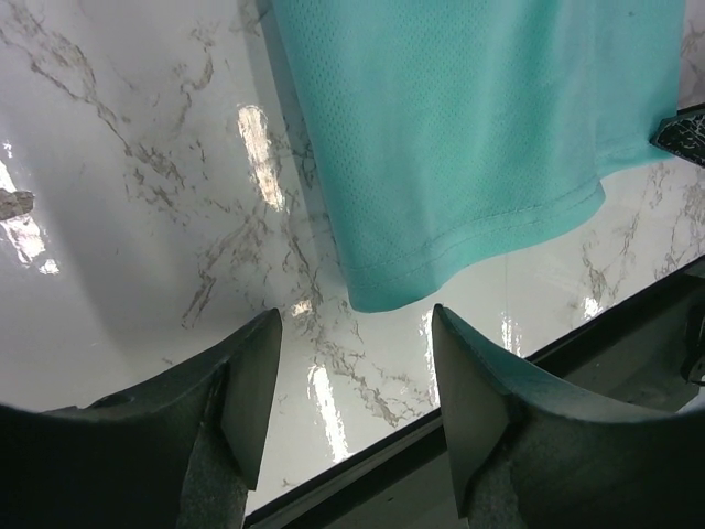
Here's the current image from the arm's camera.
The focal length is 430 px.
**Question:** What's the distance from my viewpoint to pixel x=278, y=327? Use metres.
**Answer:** 0.142 m.

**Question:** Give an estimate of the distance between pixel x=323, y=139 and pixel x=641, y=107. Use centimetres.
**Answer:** 17.0 cm.

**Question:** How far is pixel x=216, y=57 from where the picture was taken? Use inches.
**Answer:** 4.7 in.

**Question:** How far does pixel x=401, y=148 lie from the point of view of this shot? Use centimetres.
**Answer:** 13.9 cm.

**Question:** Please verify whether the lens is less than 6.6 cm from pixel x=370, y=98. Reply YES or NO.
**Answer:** NO.

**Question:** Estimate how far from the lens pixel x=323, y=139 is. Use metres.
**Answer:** 0.126 m.

